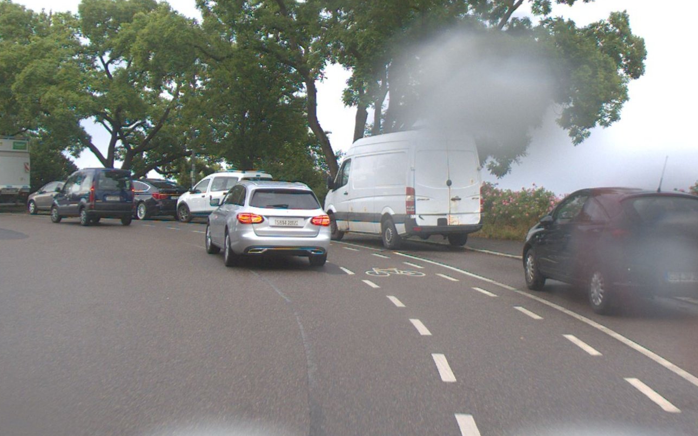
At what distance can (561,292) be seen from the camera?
39.8 ft

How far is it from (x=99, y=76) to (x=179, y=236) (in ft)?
60.3

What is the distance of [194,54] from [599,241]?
998 inches

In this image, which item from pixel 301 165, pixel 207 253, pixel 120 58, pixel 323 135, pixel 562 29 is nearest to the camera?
pixel 207 253

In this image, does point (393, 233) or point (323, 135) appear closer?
point (393, 233)

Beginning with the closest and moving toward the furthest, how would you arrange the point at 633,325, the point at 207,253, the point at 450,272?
the point at 633,325, the point at 450,272, the point at 207,253

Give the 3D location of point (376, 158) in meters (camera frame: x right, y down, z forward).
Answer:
(0.67, -1.37, 21.02)

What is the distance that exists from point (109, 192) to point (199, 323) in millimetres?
20331

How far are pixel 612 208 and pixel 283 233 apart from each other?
579 cm

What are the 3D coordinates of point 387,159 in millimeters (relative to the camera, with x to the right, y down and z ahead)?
(897, -1310, 20486)

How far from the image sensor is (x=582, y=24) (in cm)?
3064

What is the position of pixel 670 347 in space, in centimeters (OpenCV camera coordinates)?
(298, 115, 804)

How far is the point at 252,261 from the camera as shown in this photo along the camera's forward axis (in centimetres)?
1448

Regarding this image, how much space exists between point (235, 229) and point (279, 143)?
2360 cm

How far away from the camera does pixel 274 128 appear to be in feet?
123

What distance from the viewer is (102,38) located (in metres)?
41.4

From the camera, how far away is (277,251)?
14.5m

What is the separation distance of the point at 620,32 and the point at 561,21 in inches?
85.8

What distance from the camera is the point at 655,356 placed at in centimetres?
762

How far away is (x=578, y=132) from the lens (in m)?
34.7

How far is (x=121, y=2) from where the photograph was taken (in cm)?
4169

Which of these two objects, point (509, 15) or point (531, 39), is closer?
point (531, 39)

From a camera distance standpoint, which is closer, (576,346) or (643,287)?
(576,346)
